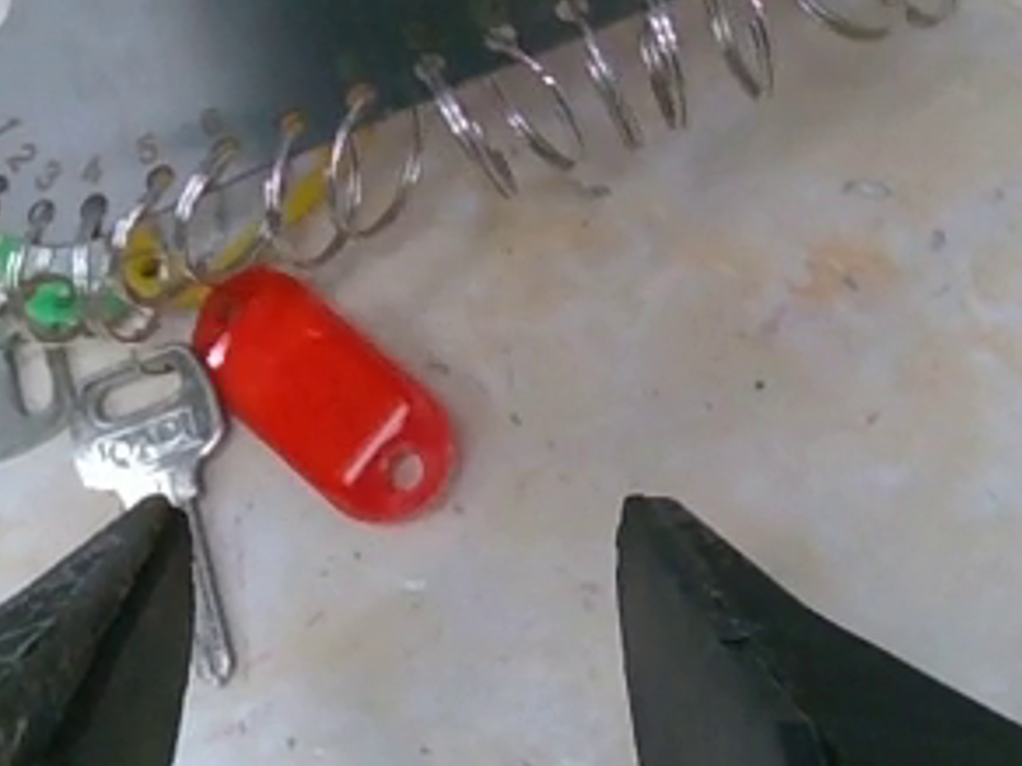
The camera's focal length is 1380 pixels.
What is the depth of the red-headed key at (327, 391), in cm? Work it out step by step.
Actual span ≈ 2.1 cm
Endpoints: (276, 449), (369, 345)
Span in the image = sqrt((369 - 276)^2 + (449 - 345)^2) = 140 px
Depth = focal length * actual span / span in the image = 1380 * 2.1 / 140 = 20.7 cm
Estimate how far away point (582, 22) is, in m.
0.178
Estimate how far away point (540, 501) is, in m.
0.201
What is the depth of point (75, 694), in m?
0.096
